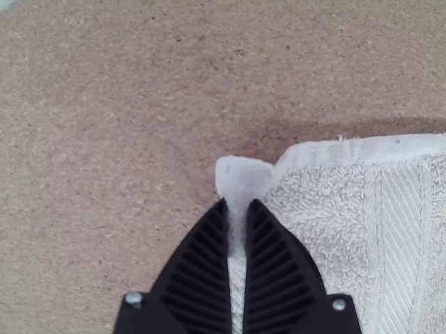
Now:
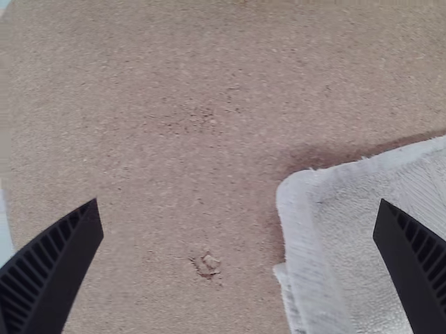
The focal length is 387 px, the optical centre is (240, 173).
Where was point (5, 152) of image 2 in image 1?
out of view
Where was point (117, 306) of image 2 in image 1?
out of view
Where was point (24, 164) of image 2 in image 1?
[19, 305]
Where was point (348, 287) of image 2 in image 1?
out of view
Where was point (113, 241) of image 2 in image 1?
out of view
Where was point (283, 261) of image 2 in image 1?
out of view
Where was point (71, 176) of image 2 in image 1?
out of view
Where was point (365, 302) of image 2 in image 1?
out of view
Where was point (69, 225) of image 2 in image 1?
on the gripper
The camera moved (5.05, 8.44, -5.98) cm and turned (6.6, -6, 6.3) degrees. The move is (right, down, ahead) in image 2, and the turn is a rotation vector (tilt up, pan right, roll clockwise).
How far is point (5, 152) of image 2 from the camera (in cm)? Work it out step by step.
Match in image 1: out of view, so can't triangulate
Depth ≈ 18.8 cm
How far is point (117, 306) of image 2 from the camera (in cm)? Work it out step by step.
Match in image 1: out of view, so can't triangulate
Depth ≈ 18.7 cm
